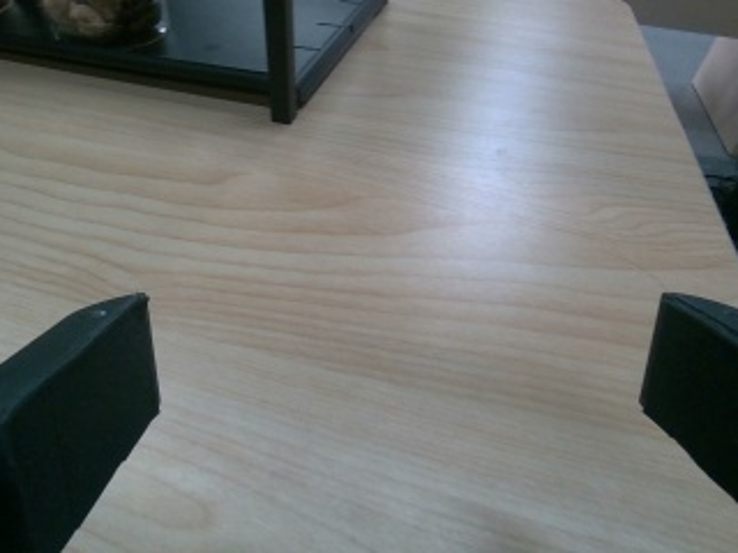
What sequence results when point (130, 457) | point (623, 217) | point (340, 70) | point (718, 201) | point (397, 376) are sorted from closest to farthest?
point (130, 457) < point (397, 376) < point (623, 217) < point (340, 70) < point (718, 201)

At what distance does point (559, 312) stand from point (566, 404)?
0.035 meters

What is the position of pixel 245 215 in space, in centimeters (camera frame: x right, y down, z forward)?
(-4.8, -2.4, 19.2)

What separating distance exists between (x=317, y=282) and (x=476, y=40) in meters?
0.246

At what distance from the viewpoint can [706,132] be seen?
174.2cm

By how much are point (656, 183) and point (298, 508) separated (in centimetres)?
20.5

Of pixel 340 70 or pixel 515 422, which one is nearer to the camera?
pixel 515 422

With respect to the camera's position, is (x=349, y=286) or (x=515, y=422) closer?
(x=515, y=422)

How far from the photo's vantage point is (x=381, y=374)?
0.480 feet

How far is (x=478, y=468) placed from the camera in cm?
12.9

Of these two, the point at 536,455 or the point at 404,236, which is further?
the point at 404,236

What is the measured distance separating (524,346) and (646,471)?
4.5 centimetres

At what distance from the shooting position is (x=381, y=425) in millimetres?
135

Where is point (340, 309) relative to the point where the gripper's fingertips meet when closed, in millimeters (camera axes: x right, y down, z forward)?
(-15, 4, 50)

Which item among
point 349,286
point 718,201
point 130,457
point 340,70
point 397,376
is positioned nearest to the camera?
point 130,457

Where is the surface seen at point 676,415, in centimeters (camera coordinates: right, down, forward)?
(5.2, 2.4, 8.5)

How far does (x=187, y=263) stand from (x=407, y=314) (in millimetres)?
77

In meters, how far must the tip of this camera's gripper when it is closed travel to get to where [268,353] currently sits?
0.054

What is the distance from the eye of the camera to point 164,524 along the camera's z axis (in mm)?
114

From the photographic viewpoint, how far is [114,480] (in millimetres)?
120

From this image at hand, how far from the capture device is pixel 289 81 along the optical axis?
0.748 feet

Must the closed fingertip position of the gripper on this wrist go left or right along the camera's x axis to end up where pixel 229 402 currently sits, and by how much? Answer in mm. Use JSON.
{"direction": "left", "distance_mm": 44}

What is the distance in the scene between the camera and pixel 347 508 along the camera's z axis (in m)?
0.120

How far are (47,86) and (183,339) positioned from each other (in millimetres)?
192

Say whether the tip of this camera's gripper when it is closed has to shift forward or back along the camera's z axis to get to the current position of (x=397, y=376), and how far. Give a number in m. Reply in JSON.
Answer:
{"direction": "forward", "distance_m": 0.034}

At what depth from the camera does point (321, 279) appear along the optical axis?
0.171m

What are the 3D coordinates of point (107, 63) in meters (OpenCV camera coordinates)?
(-0.135, -0.110, 0.253)
